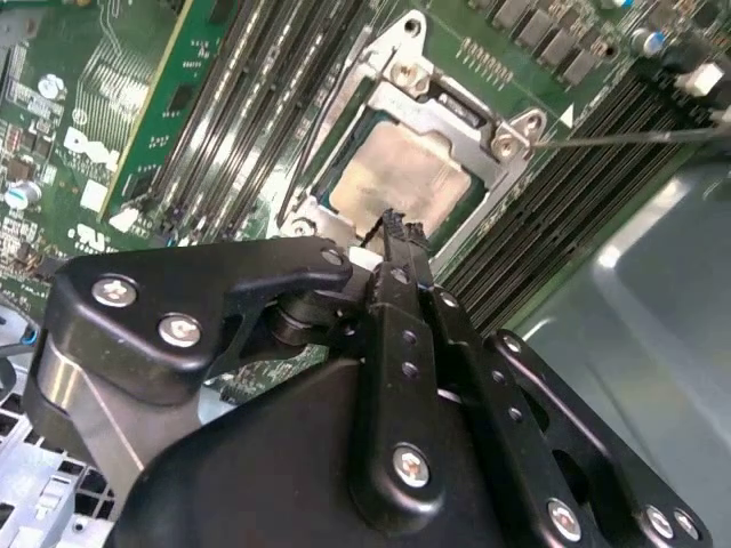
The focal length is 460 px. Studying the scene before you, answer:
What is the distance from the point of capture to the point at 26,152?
0.543 ft

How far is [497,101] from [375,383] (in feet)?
0.412

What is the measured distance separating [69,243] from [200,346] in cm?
15.4

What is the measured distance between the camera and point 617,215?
18.7 centimetres

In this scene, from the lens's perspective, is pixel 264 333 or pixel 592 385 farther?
pixel 592 385

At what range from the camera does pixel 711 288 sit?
151 mm

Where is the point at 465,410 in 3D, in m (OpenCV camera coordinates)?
(0.020, 0.027, 0.089)

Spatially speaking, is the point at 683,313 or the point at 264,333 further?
the point at 683,313

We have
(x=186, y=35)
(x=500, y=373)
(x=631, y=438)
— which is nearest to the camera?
(x=500, y=373)

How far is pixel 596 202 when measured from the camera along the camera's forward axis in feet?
0.600

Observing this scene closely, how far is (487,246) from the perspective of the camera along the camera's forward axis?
0.191 m

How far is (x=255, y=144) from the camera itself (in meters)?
0.165

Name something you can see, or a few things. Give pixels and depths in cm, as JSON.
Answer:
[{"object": "cpu", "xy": [400, 170], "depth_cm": 16.6}, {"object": "thin locking lever", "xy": [627, 137], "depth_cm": 16.7}]

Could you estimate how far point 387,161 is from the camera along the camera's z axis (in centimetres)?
16.4

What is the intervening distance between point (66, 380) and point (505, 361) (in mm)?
91

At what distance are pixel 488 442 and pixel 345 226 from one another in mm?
114

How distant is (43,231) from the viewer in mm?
183

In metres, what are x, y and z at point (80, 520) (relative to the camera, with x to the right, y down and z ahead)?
(-0.106, 0.093, 0.168)
